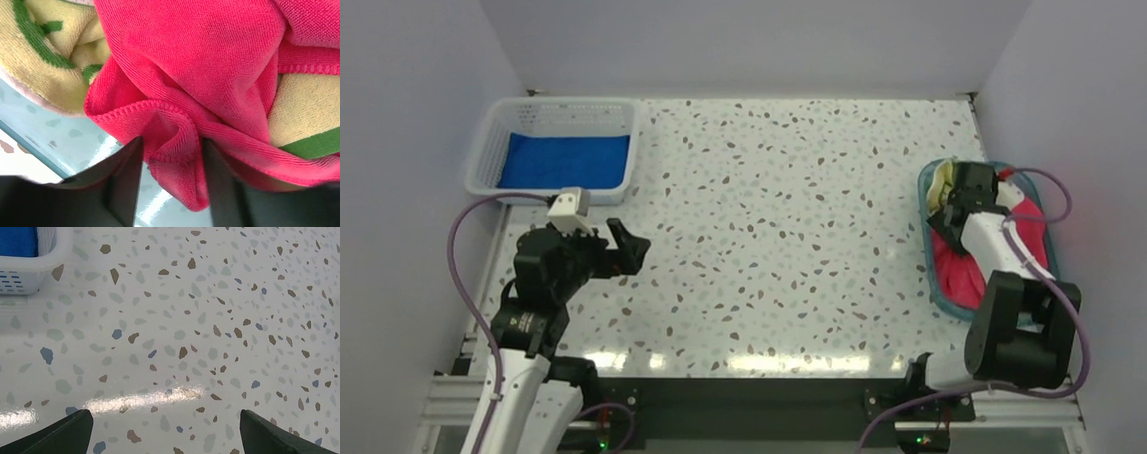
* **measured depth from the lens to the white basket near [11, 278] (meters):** 0.251
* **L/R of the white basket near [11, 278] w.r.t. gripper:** left
